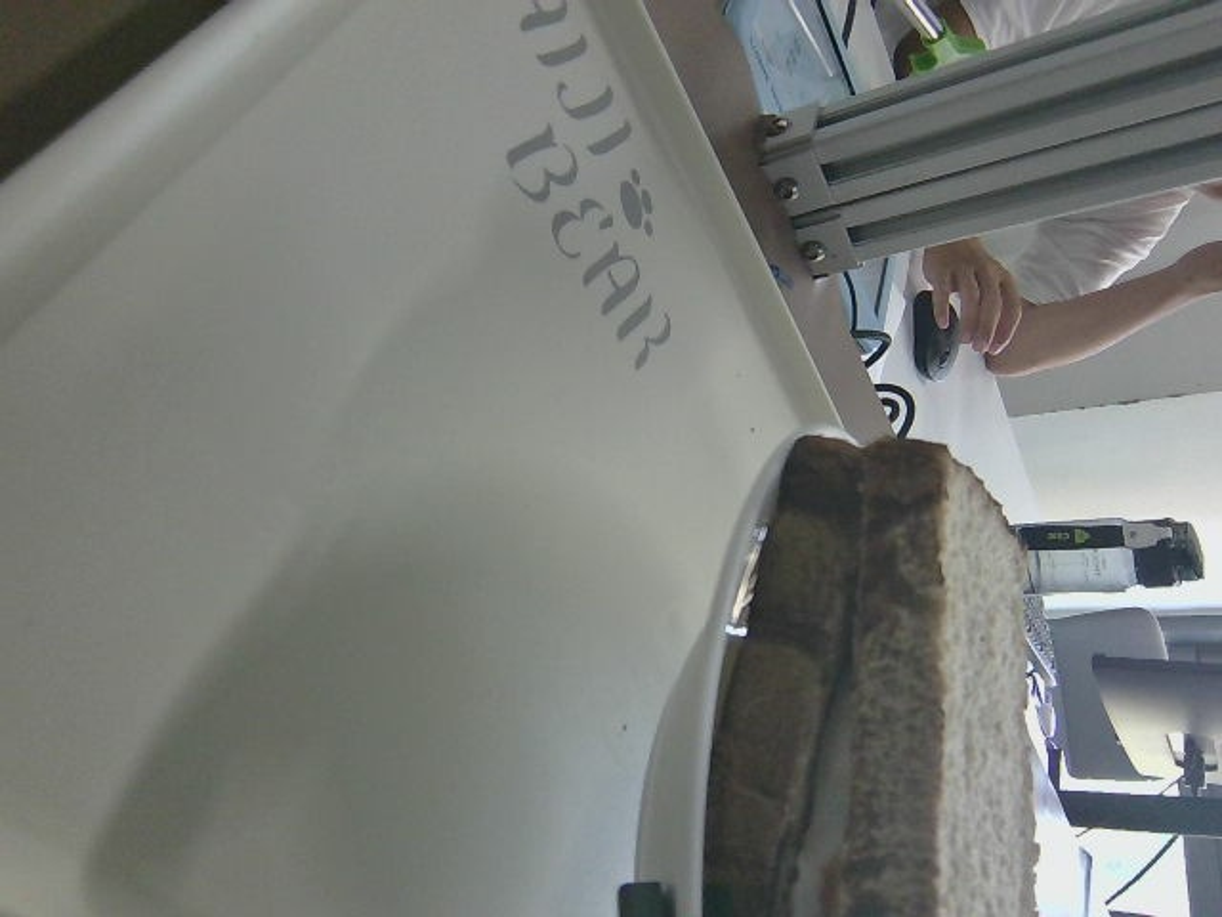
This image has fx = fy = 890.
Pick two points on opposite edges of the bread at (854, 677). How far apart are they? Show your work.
True size ≈ 5.5 cm
Opposite edges: (728, 677), (1022, 677)
Size in the image = 1022 - 728 = 294 px
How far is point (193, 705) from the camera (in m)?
0.140
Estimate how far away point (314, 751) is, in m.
0.158
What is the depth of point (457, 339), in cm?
20.3
